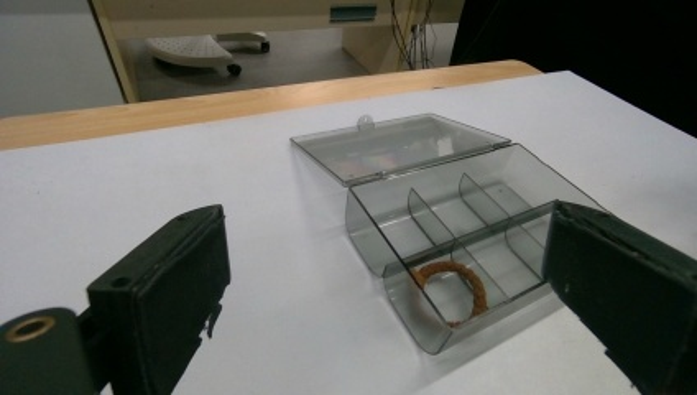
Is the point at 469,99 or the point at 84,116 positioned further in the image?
the point at 469,99

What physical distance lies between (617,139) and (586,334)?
1.072 ft

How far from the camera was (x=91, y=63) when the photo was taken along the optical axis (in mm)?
1179

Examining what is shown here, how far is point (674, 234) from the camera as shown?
32.9 cm

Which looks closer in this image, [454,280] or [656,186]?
[454,280]

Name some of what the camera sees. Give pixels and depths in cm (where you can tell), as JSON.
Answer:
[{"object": "box", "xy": [459, 223], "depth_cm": 30.6}, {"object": "brown ring", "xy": [447, 288]}]

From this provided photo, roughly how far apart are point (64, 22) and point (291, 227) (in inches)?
50.03

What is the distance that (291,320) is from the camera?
227 mm

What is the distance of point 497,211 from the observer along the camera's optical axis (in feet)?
0.963

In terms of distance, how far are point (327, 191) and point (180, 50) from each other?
1.670 m

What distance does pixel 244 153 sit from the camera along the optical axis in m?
0.344

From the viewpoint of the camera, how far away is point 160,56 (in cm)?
165.8

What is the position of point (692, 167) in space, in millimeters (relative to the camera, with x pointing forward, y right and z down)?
(422, 412, -35)

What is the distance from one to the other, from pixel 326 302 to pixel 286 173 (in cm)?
13.6

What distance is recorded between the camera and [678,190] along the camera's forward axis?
0.384 metres

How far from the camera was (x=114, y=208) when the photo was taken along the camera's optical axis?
0.907 feet

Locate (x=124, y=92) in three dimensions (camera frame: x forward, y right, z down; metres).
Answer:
(1.293, -0.816, -0.380)

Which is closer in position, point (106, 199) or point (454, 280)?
point (454, 280)
